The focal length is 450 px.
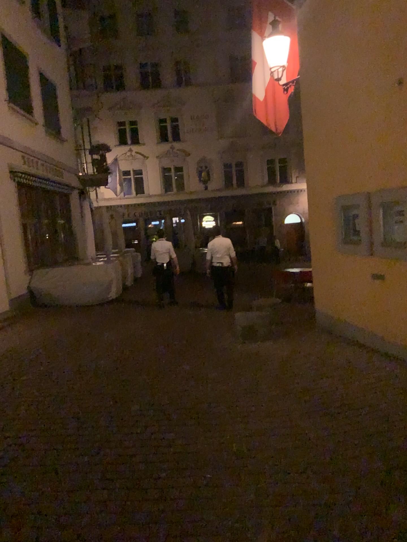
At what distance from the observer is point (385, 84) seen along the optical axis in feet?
14.6

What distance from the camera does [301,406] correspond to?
369cm

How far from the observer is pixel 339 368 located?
451 centimetres

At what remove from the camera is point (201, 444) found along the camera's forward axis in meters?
3.14

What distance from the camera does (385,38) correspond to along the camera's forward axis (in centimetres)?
436

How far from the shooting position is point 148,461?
2.94 metres

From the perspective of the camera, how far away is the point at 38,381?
4.64 meters

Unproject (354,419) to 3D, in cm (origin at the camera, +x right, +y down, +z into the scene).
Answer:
(114, 116, 338)

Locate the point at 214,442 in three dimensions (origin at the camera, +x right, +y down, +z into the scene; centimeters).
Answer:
(8, 125, 317)

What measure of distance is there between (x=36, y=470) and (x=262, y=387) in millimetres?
2105

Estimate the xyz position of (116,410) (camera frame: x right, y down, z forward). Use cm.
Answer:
(-73, 123, 381)

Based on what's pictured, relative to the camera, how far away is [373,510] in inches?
91.3

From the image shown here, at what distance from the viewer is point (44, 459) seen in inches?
120

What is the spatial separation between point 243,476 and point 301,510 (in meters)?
0.43
